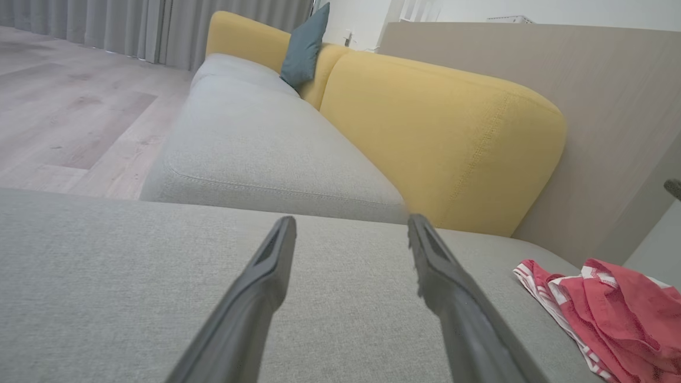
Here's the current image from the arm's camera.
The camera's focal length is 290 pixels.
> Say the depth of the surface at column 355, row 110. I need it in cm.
Approximately 116.1 centimeters.
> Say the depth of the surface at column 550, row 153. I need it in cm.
Approximately 67.1 centimeters.
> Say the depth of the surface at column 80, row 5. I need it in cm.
Approximately 260.6 centimeters.
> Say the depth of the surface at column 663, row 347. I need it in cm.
Approximately 27.6 centimeters.
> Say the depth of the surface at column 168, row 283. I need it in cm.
Approximately 23.5 centimeters.
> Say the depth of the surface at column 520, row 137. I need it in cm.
Approximately 61.8 centimeters.
